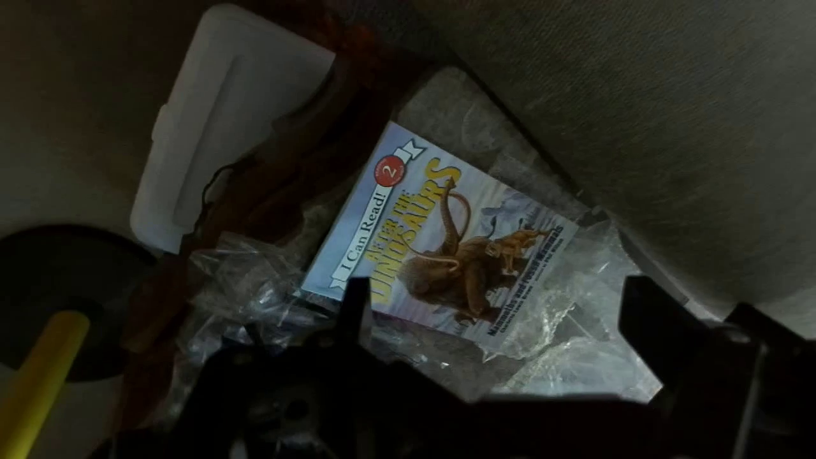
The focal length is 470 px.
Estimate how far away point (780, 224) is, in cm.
37.3
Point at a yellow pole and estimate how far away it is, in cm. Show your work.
Location: (41, 377)
Endpoints: (16, 373), (57, 394)
Apparent size = sqrt((57 - 16)^2 + (394 - 373)^2) = 46 px
Real size: about 7.4 cm
Distance = focal length * real size / apparent size = 470 * 7.4 / 46 = 75.6 cm
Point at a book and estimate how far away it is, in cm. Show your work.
Location: (454, 243)
Endpoints: (404, 318), (484, 173)
Apparent size = sqrt((484 - 404)^2 + (318 - 173)^2) = 166 px
Real size: about 15.3 cm
Distance = focal length * real size / apparent size = 470 * 15.3 / 166 = 43.3 cm
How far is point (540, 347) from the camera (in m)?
0.517
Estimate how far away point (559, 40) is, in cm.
26.7
